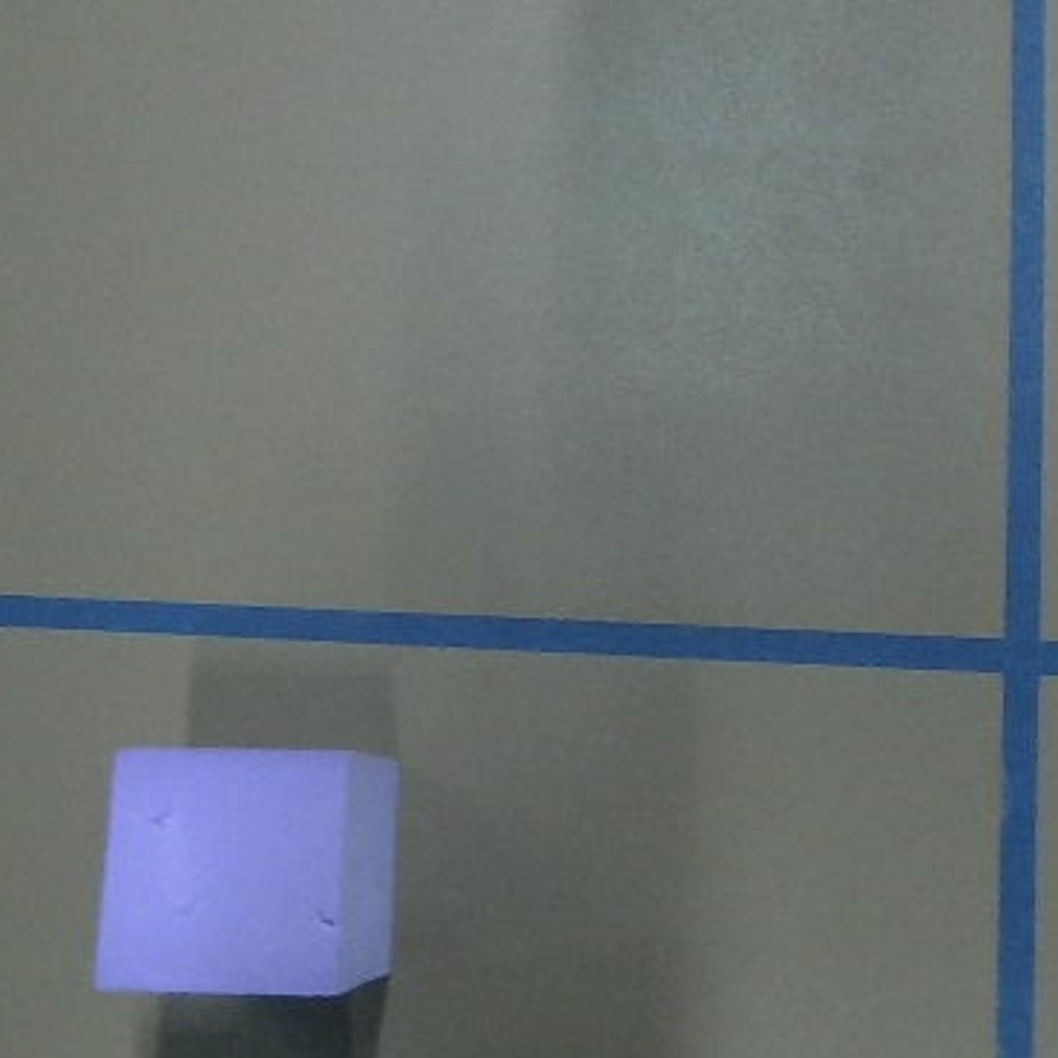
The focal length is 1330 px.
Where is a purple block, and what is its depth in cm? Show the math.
Location: (248, 866)
Endpoints: (104, 867), (392, 875)
Apparent size = √((392 − 104)² + (875 − 867)²) = 288 px
Real size ≈ 7.8 cm
Depth = focal length × real size / apparent size = 1330 × 7.8 / 288 = 36.0 cm
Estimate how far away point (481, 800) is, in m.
0.389
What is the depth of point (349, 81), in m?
0.435
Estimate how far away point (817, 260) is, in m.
0.410
